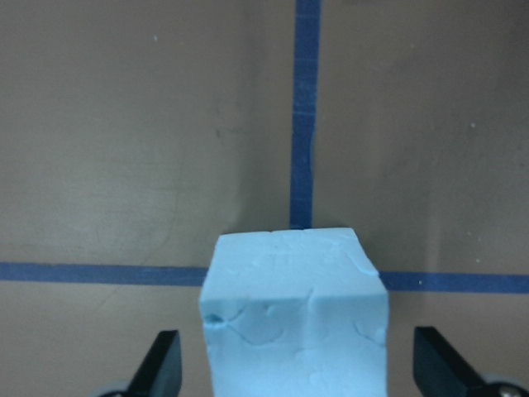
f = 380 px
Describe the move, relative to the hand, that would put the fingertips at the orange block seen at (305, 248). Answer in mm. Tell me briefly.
This photo doesn't show any orange block.

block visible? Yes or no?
Yes.

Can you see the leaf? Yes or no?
No.

